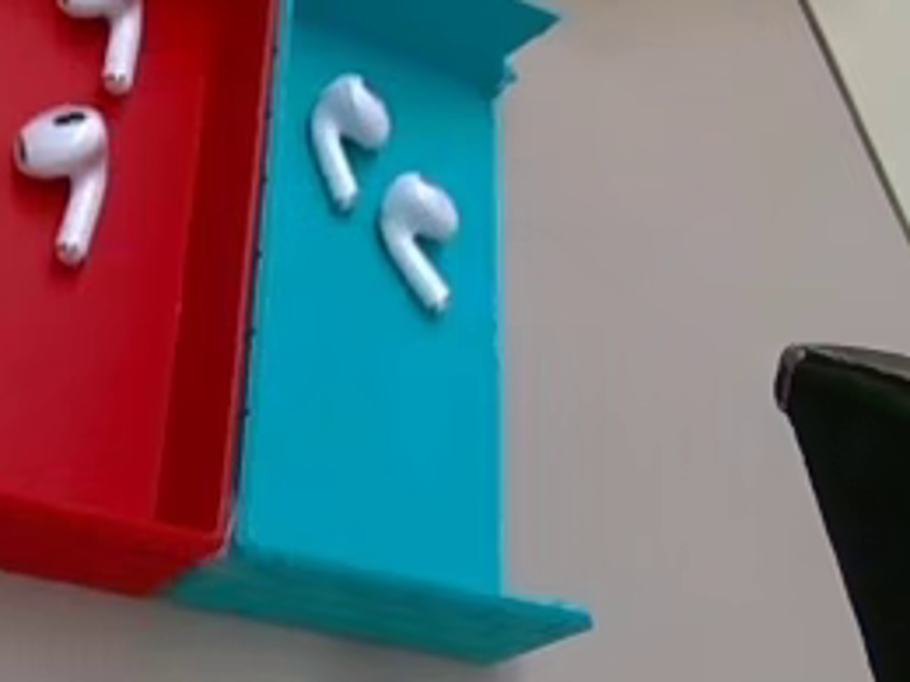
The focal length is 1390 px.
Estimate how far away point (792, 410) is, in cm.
10.2
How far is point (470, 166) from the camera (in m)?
0.331
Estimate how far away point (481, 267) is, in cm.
31.9
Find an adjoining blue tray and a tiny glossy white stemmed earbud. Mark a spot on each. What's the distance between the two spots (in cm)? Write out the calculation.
Adjoining blue tray: pixel (369, 512), depth ~ 27.6 cm
Tiny glossy white stemmed earbud: pixel (414, 215), depth ~ 30.7 cm
Gap across the image ~ 6.2 cm
Depth gap = 30.7 - 27.6 = 3.1 cm
Straight-line distance = sqrt(gap across the image**2 + depth gap**2) = sqrt(6.2**2 + 3.1**2) = 6.9 cm
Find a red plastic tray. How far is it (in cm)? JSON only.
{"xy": [89, 417], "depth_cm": 25.8}
